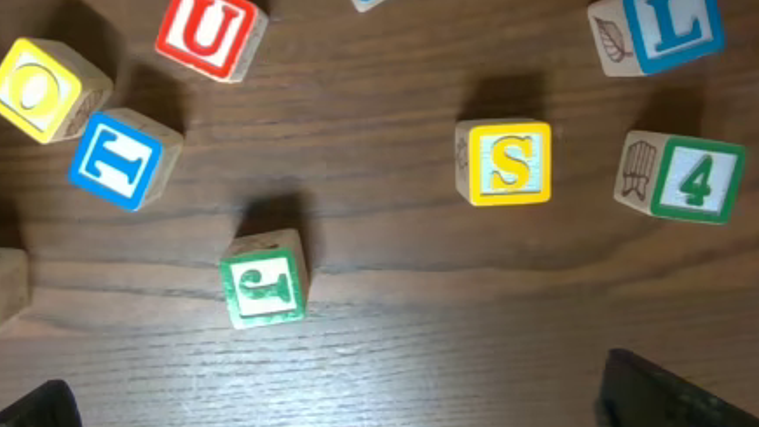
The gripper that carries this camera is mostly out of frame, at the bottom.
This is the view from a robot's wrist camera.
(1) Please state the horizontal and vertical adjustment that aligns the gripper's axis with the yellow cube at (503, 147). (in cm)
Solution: Right: 6.6 cm, up: 0.5 cm.
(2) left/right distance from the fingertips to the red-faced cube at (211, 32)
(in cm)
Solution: Left: 4.0 cm.
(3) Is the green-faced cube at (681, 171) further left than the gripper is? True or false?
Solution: False.
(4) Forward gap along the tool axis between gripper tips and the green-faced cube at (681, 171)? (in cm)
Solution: 12.2 cm.
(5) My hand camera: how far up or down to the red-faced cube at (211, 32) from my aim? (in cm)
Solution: Up: 4.4 cm.
